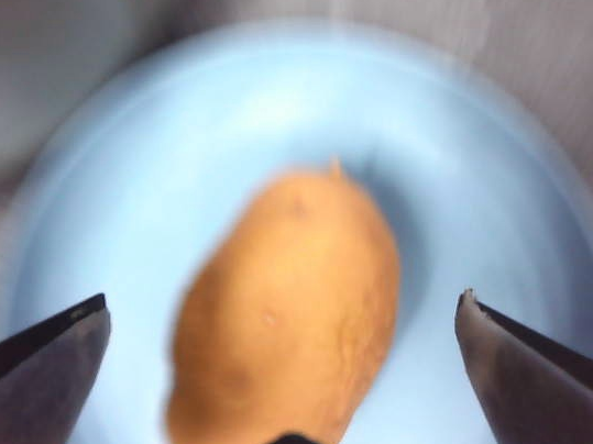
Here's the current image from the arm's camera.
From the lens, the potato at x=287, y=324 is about 125 mm away.
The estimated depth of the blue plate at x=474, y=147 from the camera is 175 mm.
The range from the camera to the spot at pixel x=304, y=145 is 186 mm.
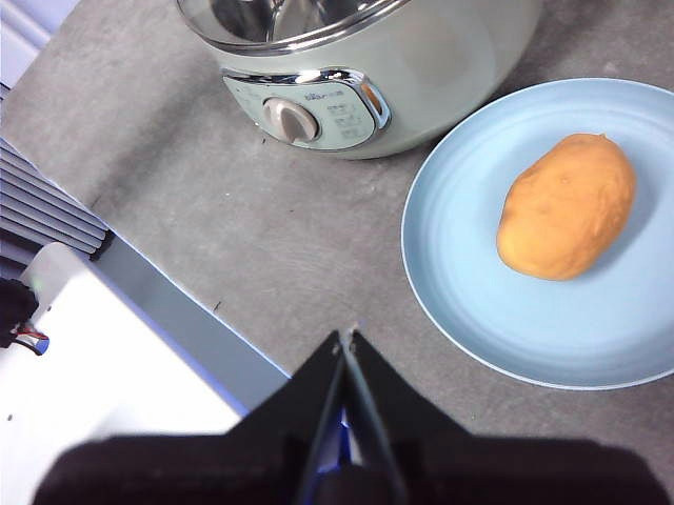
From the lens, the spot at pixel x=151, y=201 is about 476 mm away.
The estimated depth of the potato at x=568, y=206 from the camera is 254 mm.
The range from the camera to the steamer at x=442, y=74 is 299 mm.
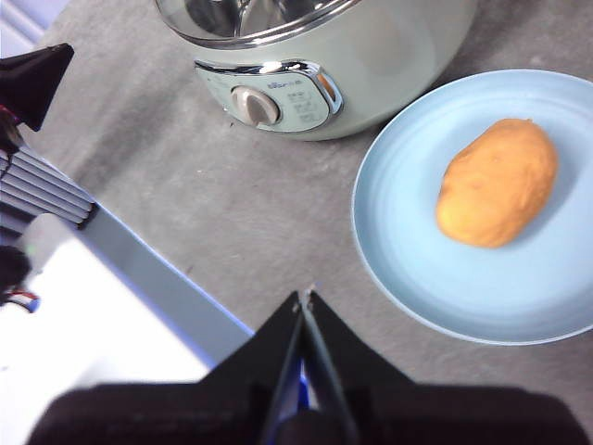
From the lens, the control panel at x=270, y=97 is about 306 mm away.
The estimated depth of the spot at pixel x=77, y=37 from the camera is 642 mm.
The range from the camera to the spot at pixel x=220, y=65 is 302 mm.
